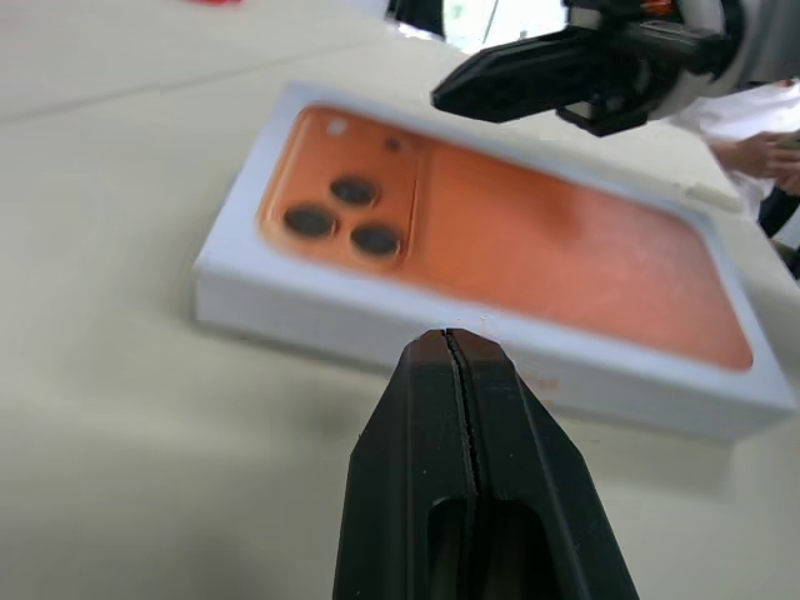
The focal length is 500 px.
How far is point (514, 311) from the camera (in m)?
0.141
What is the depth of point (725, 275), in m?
0.187
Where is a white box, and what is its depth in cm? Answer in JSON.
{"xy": [254, 288], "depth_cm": 13.1}
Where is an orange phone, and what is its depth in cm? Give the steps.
Location: (379, 199)
Opposite edges: (275, 169), (733, 309)
Size in the image = sqrt((733 - 275)**2 + (309 - 169)**2) = 479 px
Real size ~ 16.5 cm
Depth = focal length * real size / size in the image = 500 * 16.5 / 479 = 17.2 cm
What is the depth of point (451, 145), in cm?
18.8
